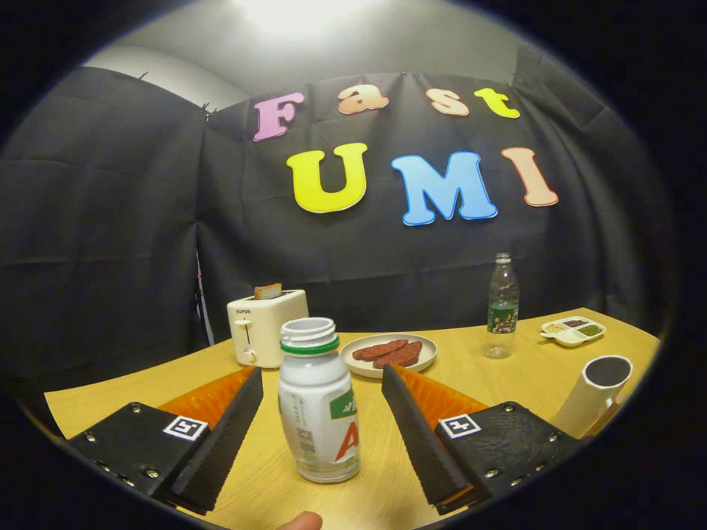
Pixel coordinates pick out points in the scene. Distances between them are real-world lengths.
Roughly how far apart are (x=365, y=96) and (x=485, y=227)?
0.849 m

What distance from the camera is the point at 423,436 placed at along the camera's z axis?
0.068 m

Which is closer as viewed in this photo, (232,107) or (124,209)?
(124,209)

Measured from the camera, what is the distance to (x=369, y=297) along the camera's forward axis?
77.4 cm

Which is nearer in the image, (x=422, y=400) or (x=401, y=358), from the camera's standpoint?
(x=422, y=400)

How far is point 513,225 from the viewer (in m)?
0.728

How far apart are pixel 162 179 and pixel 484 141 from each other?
51.50 inches

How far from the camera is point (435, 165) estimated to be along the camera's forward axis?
790mm

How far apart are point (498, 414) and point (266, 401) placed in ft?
1.103

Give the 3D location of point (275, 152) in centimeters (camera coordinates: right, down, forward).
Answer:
(-30.6, -53.8, 86.3)

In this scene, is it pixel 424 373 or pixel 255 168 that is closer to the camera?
pixel 424 373

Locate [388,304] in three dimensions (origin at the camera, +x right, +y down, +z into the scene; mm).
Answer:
(114, 144, 764)

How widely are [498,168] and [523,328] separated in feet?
2.260

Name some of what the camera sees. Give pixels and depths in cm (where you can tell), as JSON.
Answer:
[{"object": "table", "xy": [511, 368], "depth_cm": 30.9}, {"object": "cream toaster", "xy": [266, 327], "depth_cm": 41.7}, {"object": "plate", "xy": [354, 365]}, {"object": "clear plastic bottle", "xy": [501, 309]}, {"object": "white bottle", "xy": [319, 401]}, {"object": "white cup", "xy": [596, 394]}]

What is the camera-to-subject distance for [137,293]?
0.570 metres

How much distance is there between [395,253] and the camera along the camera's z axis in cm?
77.3

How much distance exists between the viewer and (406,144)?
81.1 centimetres

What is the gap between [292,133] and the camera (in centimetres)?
87.0
